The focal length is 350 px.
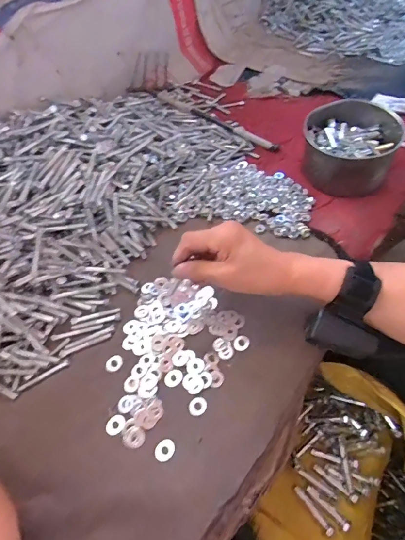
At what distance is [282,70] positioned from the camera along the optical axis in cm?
73.9

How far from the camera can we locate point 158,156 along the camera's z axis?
52.0 centimetres

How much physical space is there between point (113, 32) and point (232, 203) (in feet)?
1.333

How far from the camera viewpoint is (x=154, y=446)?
14.16 inches

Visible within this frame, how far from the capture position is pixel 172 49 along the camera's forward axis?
0.743m

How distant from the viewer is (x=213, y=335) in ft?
1.377

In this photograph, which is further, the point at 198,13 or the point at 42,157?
the point at 198,13

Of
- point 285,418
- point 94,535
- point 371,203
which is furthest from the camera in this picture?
point 371,203

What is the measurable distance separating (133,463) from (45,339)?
173 millimetres

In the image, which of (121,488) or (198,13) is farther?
(198,13)

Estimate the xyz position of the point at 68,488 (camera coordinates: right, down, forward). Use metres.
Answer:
(-0.120, 0.196, 0.345)

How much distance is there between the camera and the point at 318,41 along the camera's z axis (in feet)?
2.643

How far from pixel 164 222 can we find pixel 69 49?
0.350 metres

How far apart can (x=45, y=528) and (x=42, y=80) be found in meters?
0.590

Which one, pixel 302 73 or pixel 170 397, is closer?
pixel 170 397

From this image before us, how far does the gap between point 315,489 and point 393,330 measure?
227 mm

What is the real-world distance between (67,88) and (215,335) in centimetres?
49.4

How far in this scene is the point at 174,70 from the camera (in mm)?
768

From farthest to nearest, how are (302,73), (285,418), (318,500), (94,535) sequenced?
1. (302,73)
2. (318,500)
3. (285,418)
4. (94,535)

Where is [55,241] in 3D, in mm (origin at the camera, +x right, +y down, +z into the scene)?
(-187, -38, 460)

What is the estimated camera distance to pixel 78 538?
1.052 feet

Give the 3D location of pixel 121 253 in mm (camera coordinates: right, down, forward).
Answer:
(-110, -23, 483)

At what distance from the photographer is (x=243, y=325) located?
42.2cm
